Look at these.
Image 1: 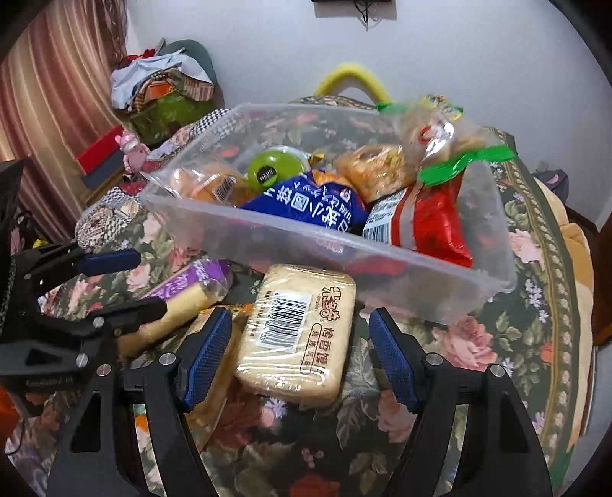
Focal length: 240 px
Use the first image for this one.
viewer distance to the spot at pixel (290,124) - 222 millimetres
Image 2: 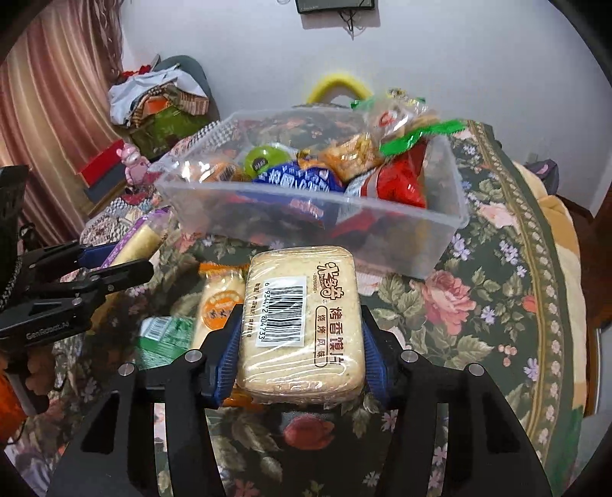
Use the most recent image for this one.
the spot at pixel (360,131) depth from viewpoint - 231 millimetres
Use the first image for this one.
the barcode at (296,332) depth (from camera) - 116 millimetres
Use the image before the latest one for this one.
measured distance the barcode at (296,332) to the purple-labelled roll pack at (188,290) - 87 millimetres
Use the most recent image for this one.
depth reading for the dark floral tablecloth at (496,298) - 139 millimetres
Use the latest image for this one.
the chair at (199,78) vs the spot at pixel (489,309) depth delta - 996 millimetres
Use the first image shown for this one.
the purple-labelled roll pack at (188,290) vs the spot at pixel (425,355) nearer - the spot at pixel (425,355)
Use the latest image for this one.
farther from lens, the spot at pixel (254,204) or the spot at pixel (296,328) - the spot at pixel (254,204)
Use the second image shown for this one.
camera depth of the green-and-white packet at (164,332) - 136 millimetres
